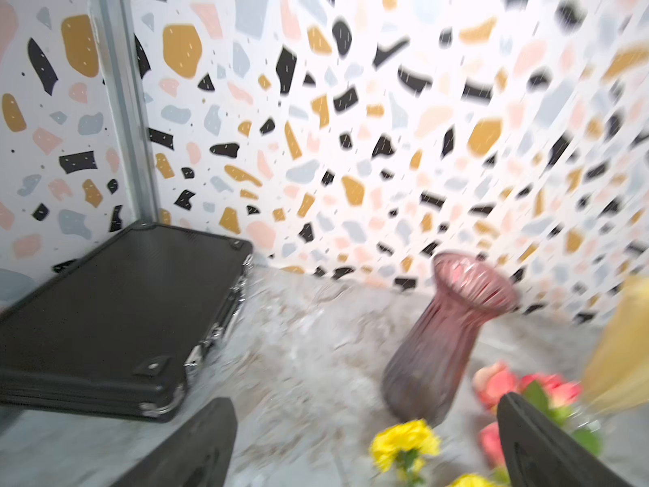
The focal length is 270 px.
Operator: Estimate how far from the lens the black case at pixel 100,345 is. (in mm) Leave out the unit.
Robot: 287
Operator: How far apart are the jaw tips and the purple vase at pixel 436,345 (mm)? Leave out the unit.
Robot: 251
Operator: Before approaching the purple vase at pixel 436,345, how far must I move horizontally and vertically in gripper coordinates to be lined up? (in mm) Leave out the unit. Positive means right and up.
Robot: [85, -151]
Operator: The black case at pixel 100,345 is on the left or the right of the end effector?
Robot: left
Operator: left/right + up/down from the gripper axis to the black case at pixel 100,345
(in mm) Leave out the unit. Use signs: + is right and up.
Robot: [-279, -123]
